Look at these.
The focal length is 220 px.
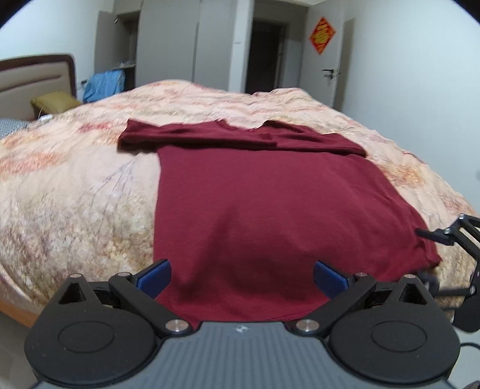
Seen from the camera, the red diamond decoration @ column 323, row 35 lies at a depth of one hundred ninety-four centimetres.
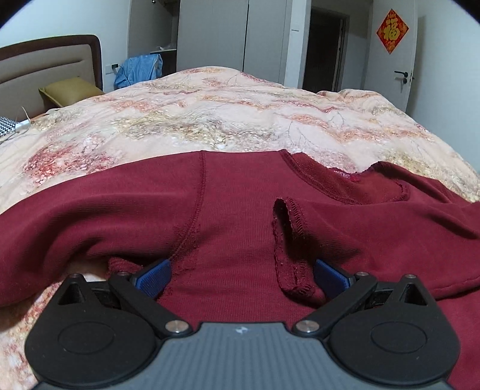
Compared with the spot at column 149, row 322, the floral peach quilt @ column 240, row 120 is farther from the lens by thirty-six centimetres.
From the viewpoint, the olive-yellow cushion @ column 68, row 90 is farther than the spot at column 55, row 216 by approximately eighty-two centimetres.
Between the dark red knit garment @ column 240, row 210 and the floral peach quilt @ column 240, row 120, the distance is thirty-one centimetres.
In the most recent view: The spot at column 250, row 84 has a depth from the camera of one hundred eleven centimetres.
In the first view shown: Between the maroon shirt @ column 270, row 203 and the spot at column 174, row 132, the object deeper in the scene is the spot at column 174, row 132.
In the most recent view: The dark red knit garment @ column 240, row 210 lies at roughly seventeen centimetres from the camera.
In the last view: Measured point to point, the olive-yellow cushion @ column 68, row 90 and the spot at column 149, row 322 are one hundred fifty-eight centimetres apart.
